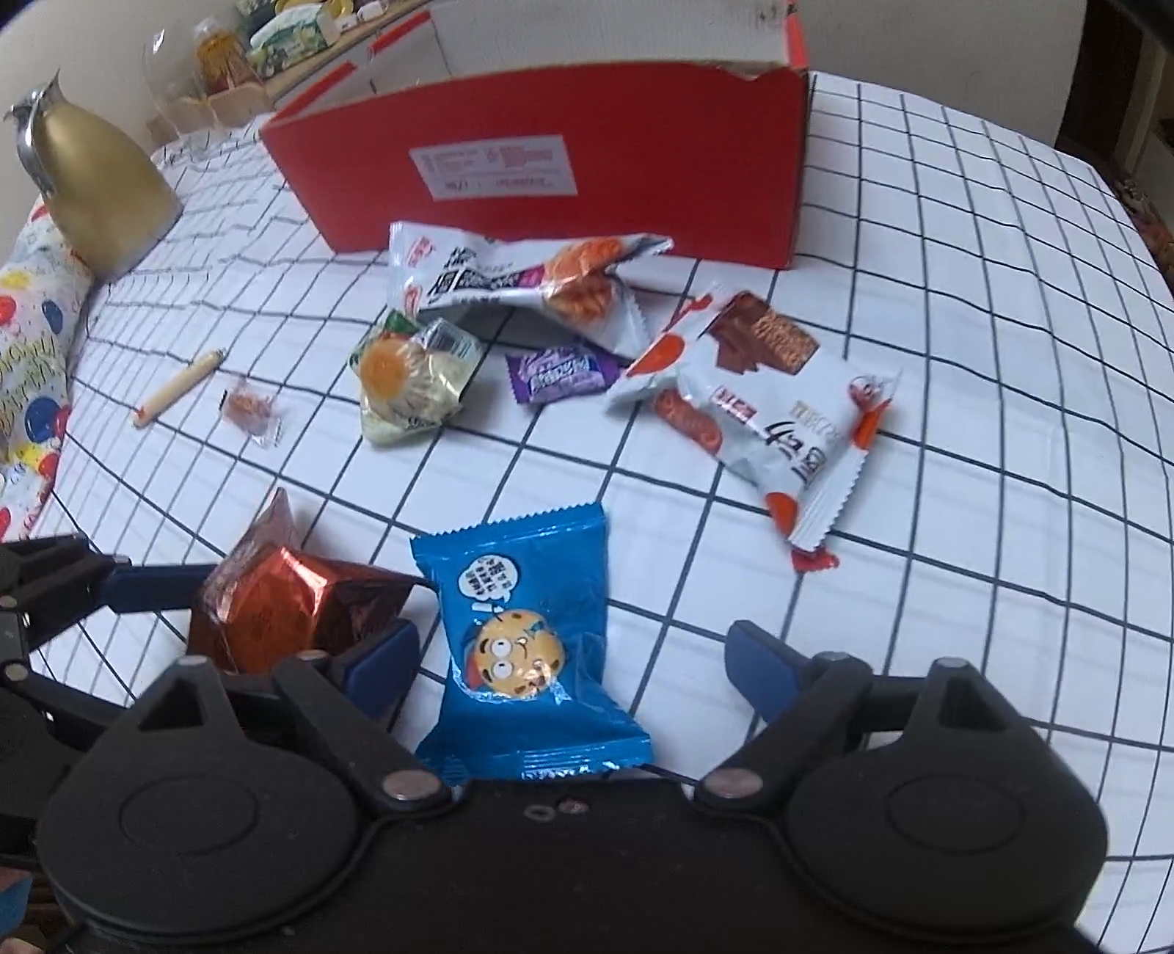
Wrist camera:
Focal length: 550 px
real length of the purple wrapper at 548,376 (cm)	4.4
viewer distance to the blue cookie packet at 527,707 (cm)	14.0
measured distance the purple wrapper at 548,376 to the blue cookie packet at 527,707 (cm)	12.9
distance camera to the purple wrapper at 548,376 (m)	0.215
